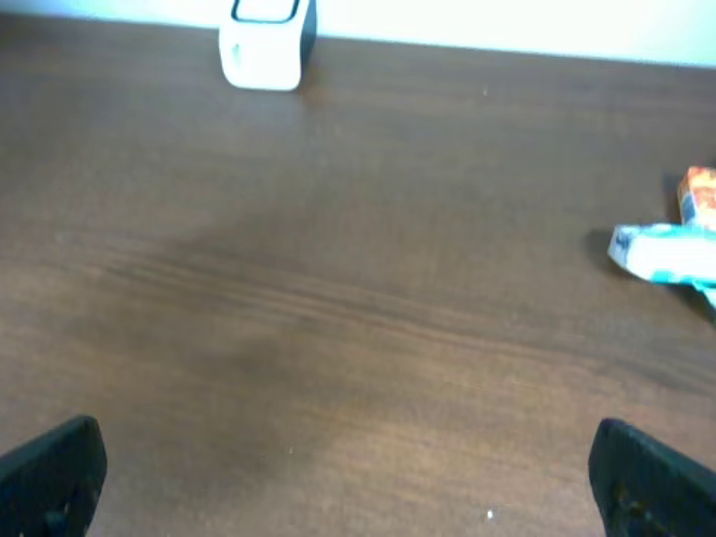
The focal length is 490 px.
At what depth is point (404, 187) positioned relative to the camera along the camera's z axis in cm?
43.4

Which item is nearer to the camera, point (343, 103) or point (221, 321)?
point (221, 321)

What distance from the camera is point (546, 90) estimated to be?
531mm

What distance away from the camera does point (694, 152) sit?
457 mm

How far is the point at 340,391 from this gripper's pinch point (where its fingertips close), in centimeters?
22.0

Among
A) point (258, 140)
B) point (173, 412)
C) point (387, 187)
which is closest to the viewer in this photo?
point (173, 412)

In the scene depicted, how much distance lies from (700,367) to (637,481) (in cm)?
29.6

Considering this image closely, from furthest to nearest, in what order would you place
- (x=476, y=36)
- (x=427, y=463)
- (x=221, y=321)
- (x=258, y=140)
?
(x=476, y=36) > (x=258, y=140) > (x=221, y=321) > (x=427, y=463)

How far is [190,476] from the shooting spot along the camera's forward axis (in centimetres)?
27.8

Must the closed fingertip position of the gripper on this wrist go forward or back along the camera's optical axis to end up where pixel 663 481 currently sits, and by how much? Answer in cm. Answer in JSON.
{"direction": "back", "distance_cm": 2.0}

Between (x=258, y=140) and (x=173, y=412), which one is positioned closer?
(x=173, y=412)

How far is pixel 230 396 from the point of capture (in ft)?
1.017

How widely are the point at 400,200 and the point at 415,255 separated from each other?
6.5 centimetres

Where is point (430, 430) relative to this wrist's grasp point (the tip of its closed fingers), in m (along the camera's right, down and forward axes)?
(0.047, 0.063, 0.199)

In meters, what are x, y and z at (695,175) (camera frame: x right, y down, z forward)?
(0.274, -0.076, 0.399)

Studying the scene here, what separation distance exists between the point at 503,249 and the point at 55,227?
37.9 centimetres

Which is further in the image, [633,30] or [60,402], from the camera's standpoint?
[633,30]

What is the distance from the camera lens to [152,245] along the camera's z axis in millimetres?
396

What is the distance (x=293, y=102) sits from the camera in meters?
0.529

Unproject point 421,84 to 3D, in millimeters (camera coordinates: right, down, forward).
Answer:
(71, -207, 544)

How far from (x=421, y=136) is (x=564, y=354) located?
0.841ft

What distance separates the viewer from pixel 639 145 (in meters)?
0.466

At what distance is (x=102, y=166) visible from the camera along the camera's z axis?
0.465 meters

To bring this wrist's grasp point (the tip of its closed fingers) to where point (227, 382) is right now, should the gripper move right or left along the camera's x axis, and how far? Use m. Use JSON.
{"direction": "left", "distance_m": 0.083}

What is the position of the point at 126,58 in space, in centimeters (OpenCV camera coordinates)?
(-29.6, -26.7, 60.2)

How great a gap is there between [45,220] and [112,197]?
59 mm

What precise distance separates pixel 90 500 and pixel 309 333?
0.250 meters
